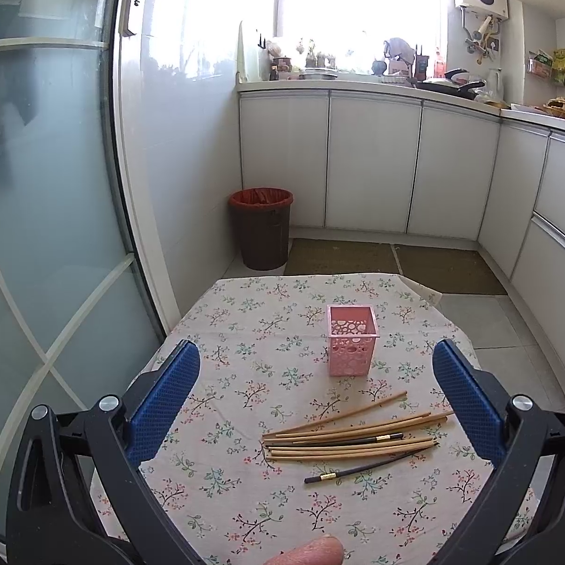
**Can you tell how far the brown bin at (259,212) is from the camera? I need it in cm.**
The range from the camera to the brown bin at (259,212) is 107.3 cm.

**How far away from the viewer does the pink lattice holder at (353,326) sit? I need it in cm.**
The pink lattice holder at (353,326) lies at roughly 49.2 cm from the camera.

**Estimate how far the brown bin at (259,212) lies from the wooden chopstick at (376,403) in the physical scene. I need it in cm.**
As the crow flies, the wooden chopstick at (376,403) to the brown bin at (259,212) is 84.3 cm.

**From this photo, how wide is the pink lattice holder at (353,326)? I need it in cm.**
The pink lattice holder at (353,326) is approximately 7.1 cm in width.

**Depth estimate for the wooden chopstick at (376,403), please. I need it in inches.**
The wooden chopstick at (376,403) sits 16.2 in from the camera.

